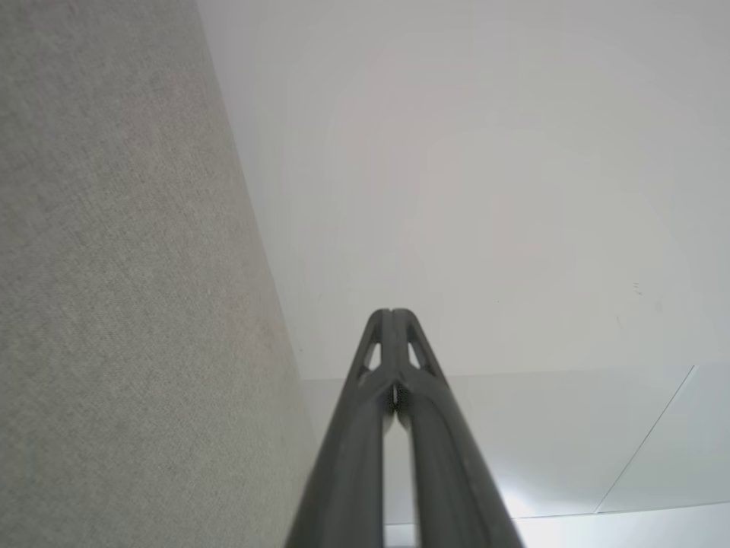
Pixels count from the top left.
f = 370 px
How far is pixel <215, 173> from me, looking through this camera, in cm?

Its depth is about 31 centimetres.

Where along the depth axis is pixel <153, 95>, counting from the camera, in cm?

Its depth is about 23 centimetres.

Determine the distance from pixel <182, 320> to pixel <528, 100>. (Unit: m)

approx 0.42 metres

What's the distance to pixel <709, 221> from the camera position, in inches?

That's 18 inches.

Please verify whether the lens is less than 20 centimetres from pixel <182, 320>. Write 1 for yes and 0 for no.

0

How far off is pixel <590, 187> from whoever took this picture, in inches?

It's about 18 inches away.

